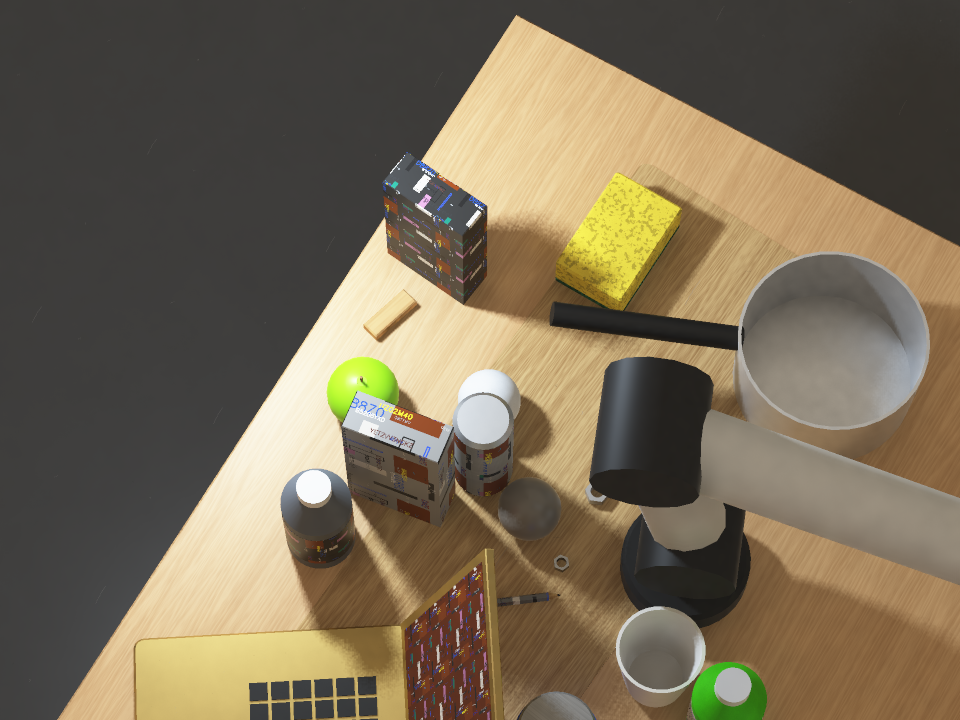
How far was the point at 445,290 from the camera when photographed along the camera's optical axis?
9.502 feet

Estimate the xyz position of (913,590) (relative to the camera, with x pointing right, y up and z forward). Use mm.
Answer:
(386, -205, 2799)

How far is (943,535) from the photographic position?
2.529m

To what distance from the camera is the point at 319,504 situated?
2691 mm

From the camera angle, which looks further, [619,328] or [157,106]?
[157,106]

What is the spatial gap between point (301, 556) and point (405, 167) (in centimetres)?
35.6

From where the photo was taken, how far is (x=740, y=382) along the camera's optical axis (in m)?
2.813

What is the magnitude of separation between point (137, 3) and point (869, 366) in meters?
1.269

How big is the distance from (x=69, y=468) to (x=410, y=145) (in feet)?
1.826

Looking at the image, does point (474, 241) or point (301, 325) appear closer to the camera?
point (474, 241)

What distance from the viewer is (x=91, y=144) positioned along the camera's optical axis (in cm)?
371.6

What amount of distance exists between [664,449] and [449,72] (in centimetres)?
138.4

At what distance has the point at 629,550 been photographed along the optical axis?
277.5 centimetres

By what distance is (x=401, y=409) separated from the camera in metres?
2.673

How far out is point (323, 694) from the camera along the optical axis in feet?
9.023

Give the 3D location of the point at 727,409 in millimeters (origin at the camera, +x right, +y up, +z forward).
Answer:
(225, -45, 2860)
